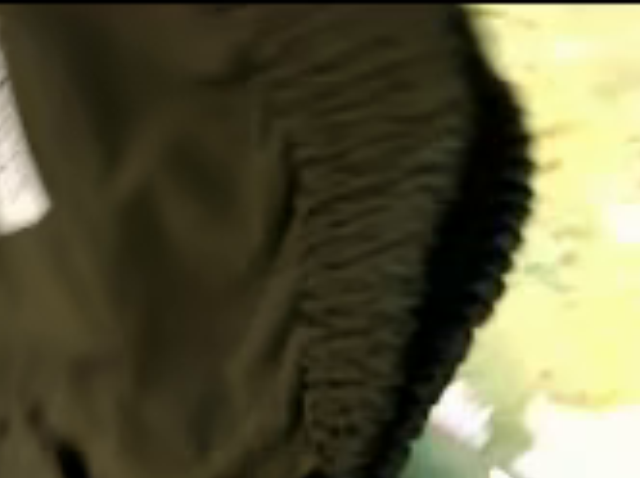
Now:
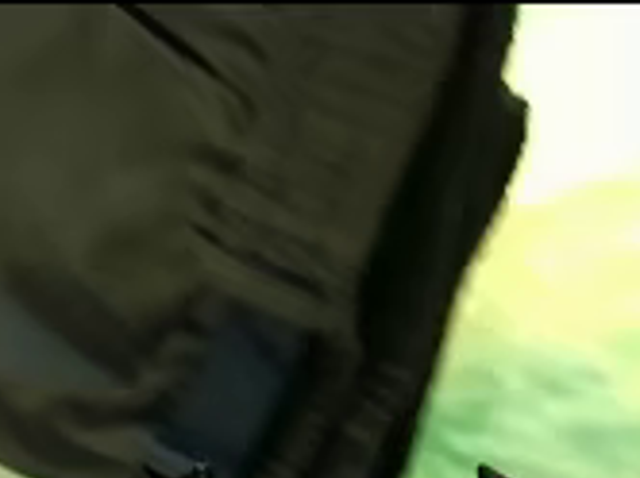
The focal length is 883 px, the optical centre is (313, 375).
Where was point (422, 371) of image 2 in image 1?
moved
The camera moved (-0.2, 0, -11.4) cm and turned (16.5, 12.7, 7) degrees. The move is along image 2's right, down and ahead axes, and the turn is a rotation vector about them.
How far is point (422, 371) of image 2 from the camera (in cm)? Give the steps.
In image 1: it moved, so can't triangulate
Depth ≈ 26.0 cm
